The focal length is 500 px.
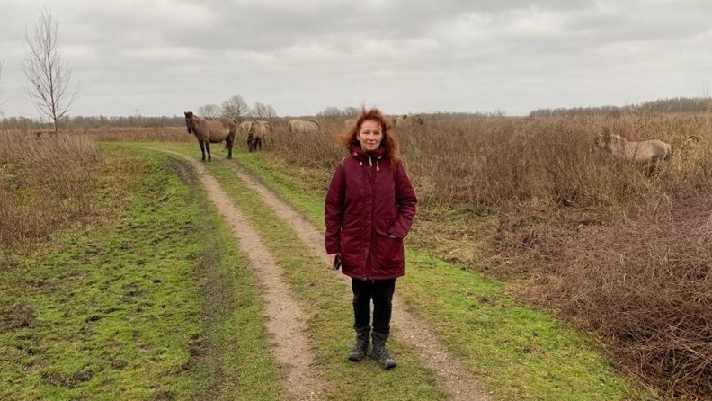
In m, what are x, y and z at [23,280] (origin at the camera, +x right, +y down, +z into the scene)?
(-4.94, 1.20, 7.40)

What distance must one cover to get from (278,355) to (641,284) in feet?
11.7

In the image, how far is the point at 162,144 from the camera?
26684 mm

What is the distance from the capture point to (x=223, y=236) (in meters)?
9.30

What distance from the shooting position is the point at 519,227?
9381mm

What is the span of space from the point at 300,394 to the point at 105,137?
35.3 m

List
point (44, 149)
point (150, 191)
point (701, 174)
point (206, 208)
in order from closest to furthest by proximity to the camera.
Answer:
point (701, 174), point (206, 208), point (150, 191), point (44, 149)

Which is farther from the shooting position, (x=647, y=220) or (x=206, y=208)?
(x=206, y=208)

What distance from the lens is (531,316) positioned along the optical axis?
538 cm

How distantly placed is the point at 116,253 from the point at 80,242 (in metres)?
1.24

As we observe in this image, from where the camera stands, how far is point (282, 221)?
1012cm

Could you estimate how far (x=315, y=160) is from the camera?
17263 millimetres

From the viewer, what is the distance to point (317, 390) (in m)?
4.01

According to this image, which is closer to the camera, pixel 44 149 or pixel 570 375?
pixel 570 375

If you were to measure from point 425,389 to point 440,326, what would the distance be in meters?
1.27

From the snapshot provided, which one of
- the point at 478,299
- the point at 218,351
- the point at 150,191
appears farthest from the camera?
the point at 150,191

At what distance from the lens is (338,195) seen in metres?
4.02

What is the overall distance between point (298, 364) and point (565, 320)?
285 centimetres

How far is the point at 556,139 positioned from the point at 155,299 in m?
9.13

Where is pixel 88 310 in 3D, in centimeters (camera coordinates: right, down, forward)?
(-336, 138, 625)

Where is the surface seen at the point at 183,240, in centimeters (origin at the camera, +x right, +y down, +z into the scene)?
(-324, 75, 937)

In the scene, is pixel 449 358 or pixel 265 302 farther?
pixel 265 302

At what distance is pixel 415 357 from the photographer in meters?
4.49
